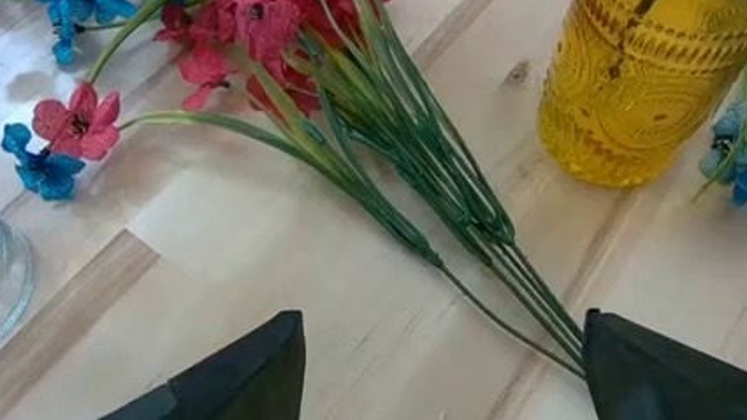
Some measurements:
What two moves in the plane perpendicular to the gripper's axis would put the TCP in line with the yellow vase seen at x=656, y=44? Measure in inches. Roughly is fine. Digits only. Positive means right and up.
+3, +2

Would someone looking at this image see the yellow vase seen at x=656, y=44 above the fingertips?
yes

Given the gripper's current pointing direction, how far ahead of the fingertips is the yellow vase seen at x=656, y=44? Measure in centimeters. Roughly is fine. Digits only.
9

